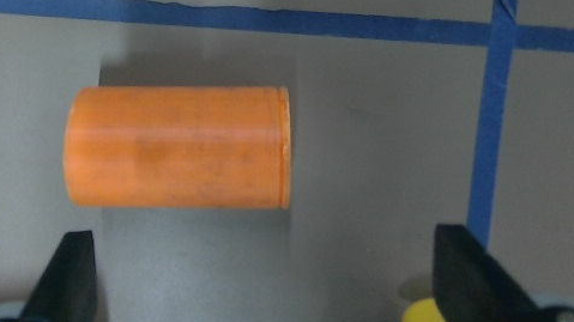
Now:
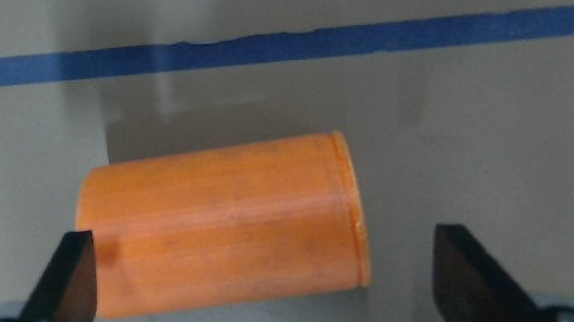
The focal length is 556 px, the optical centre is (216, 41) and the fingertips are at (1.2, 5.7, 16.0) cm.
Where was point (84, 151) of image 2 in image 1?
[80, 75]
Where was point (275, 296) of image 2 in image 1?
[212, 201]
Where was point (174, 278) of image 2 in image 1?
[136, 175]
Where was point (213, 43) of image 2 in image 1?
[199, 7]
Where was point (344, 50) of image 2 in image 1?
[300, 29]
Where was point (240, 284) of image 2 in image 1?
[187, 185]
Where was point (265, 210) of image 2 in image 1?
[216, 131]
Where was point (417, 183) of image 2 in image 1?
[342, 143]
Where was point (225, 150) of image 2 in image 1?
[193, 87]
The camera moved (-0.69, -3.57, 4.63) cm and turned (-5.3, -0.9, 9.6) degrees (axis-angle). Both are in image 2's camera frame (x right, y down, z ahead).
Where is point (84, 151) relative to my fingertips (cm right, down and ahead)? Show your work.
Same point in image 1: (80, 75)
Lens distortion: small
Corrected for the turn = (80, 75) rotated by (5.3, 0.9, -9.6) degrees = (93, 45)
Shift in y = 45 - 151 = -106 px
Pixels from centre = 45 - 41 = 4 px
Depth = (focal length * move down - pixels from centre * move ahead) / shift = (556 * (-3.57) - 4 * 4.63) / (-106) = (-1984.92 - 18.52) / (-106) = -2003.44 / (-106) = 18.9 cm
Right of the camera = (x - centre x) * depth / focal length = (84 - 216) * 18.9 / 556 = -4.5 cm
Down from the camera = (y - centre y) * depth / focal length = (151 - 41) * 18.9 / 556 = 3.7 cm
From the fingertips = (right, down, depth) - fingertips = (-4.5, 3.7, 18.9) - (1.2, 5.7, 16.0) = (-5.7, -2.0, 2.9) cm
Between the fingers? no
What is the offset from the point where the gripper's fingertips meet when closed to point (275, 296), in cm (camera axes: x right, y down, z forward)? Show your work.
Same point in image 1: (212, 201)
Lens distortion: small
Corrected for the turn = (212, 201) rotated by (5.3, 0.9, -9.6) degrees = (243, 145)
Shift in y = 145 - 296 = -151 px
Pixels from centre = 145 - 41 = 104 px
Depth = (focal length * move down - pixels from centre * move ahead) / shift = (556 * (-3.57) - 104 * 4.63) / (-151) = (-1984.92 - 481.52) / (-151) = -2466.44 / (-151) = 16.3 cm
Right of the camera = (x - centre x) * depth / focal length = (275 - 216) * 16.3 / 556 = 1.7 cm
Down from the camera = (y - centre y) * depth / focal length = (296 - 41) * 16.3 / 556 = 7.5 cm
From the fingertips = (right, down, depth) - fingertips = (1.7, 7.5, 16.3) - (1.2, 5.7, 16.0) = (0.5, 1.8, 0.3) cm
Between the fingers? maybe
